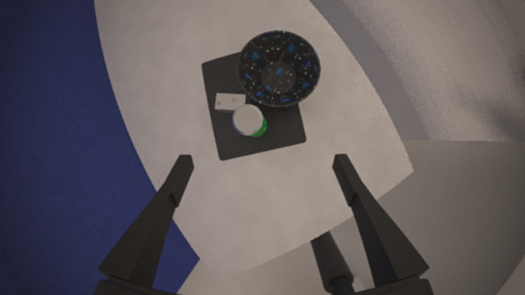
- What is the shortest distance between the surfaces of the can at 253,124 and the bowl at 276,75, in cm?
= 1.5
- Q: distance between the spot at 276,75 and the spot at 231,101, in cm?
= 13.0
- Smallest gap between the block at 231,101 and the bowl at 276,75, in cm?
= 0.8
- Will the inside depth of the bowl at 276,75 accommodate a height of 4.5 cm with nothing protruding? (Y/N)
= Y.
